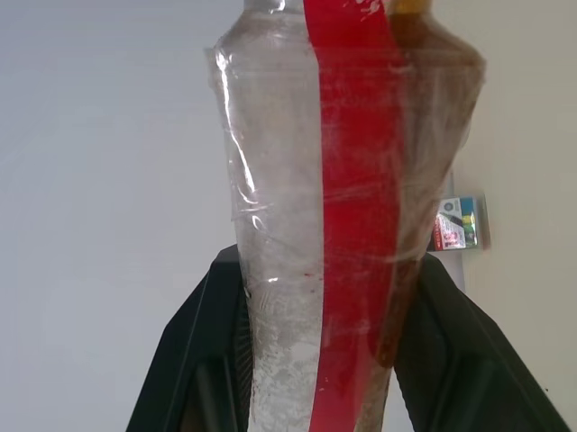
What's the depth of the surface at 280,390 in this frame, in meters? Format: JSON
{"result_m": 0.083}
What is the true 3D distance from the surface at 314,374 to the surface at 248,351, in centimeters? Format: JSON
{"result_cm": 1.6}
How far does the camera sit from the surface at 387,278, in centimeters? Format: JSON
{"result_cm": 6.6}
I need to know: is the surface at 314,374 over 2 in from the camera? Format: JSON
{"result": true}
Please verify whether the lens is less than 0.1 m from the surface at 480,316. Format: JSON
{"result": true}
